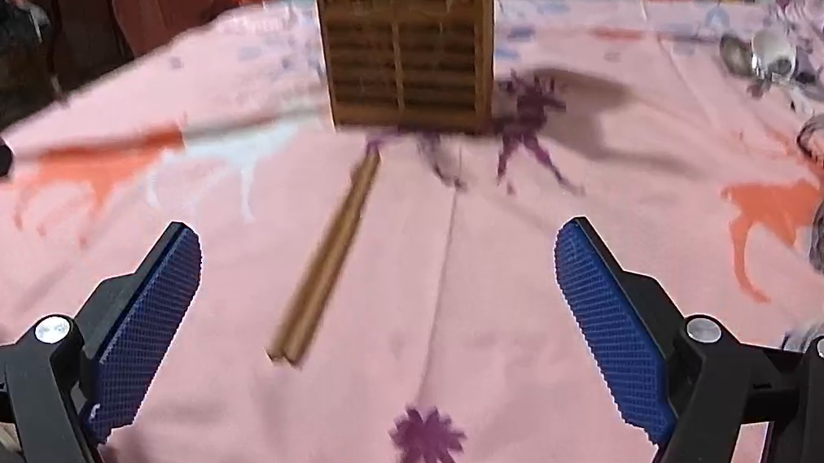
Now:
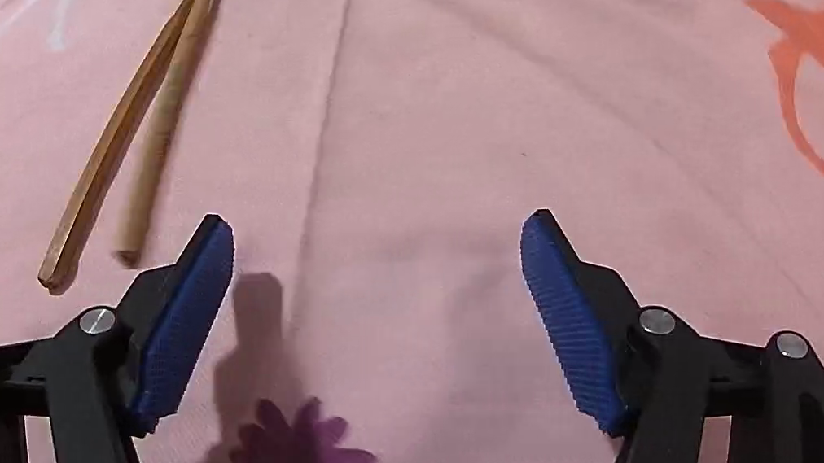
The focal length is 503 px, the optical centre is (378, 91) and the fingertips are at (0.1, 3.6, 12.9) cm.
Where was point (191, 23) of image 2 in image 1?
[350, 214]
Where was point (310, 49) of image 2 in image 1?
[431, 237]
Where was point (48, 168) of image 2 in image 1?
[262, 295]
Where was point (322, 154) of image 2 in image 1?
[440, 296]
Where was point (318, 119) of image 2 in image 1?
[438, 278]
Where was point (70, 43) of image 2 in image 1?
[259, 217]
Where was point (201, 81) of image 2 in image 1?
[357, 248]
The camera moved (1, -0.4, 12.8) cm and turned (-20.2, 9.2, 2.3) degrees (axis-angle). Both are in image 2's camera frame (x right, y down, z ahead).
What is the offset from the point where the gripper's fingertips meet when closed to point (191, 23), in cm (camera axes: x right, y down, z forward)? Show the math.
Match in image 1: (350, 214)
Lens distortion: too large to triangulate
Depth ≈ 20.8 cm
Right of the camera ≈ -8.2 cm
Down from the camera ≈ -3.0 cm
From the fingertips = (right, down, depth) − fingertips = (-8.2, -3.0, 20.8) − (0.1, 3.6, 12.9) = (-8.3, -6.6, 7.9) cm
Between the fingers? no
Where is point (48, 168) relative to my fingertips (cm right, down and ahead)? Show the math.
Match in image 1: (262, 295)
Lens distortion: too large to triangulate
Depth ≈ 15.1 cm
Right of the camera ≈ -11.9 cm
Down from the camera ≈ 2.8 cm
From the fingertips = (right, down, depth) − fingertips = (-11.9, 2.8, 15.1) − (0.1, 3.6, 12.9) = (-12.0, -0.8, 2.2) cm
Between the fingers? no
